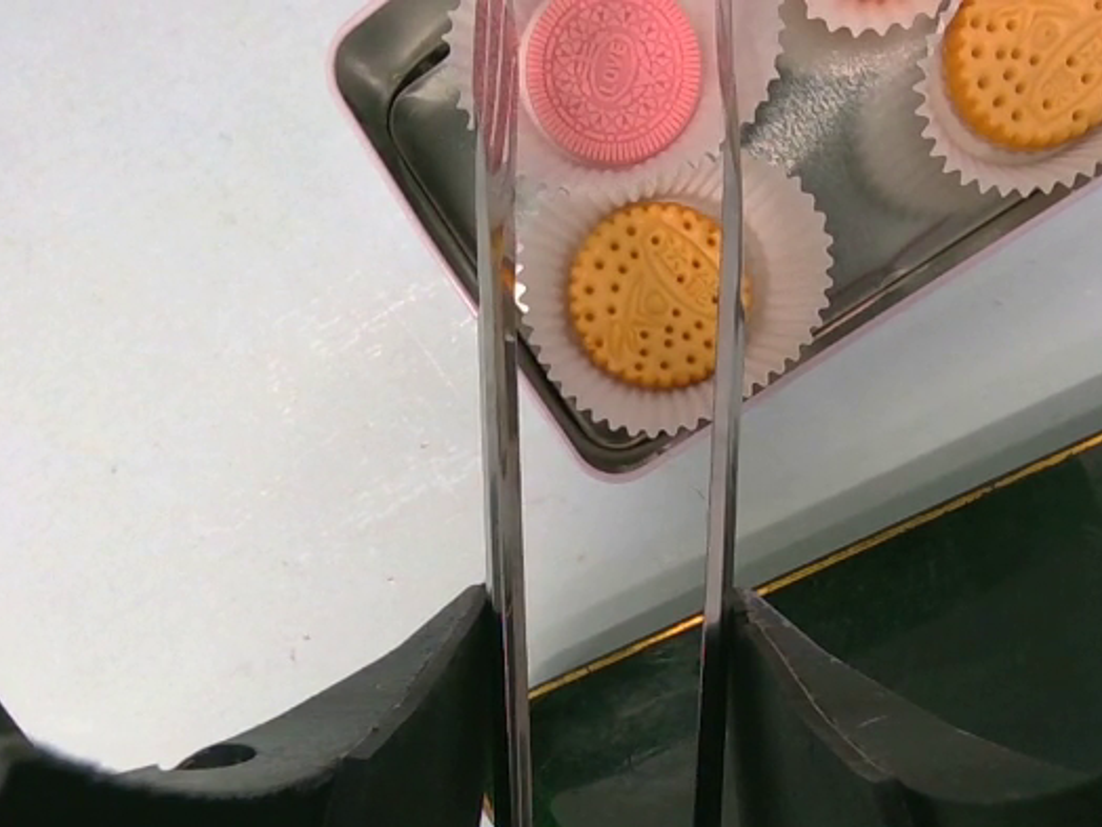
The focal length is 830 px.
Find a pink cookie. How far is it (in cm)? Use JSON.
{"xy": [613, 64], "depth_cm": 20.3}
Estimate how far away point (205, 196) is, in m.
0.22
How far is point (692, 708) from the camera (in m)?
0.25
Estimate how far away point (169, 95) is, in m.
0.22
